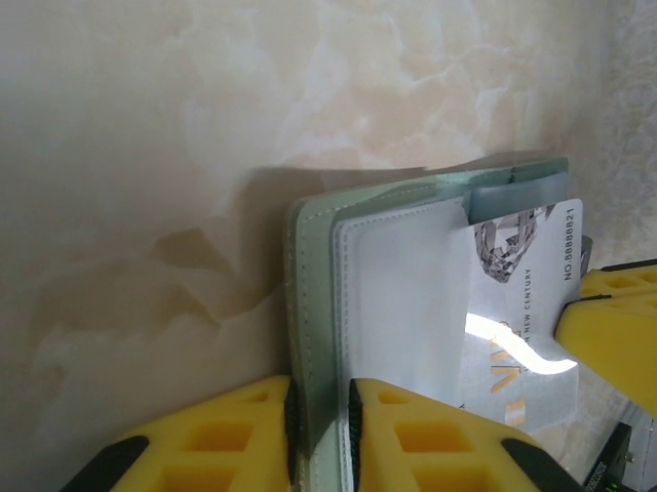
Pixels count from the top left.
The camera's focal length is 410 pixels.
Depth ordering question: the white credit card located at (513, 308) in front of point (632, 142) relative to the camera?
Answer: yes
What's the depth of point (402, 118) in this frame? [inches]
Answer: 4.2 in
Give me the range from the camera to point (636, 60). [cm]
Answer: 24.2 cm
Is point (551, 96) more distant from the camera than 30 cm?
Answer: no
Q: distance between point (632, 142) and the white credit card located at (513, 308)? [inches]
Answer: 8.7 in
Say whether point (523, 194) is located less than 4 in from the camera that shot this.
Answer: no
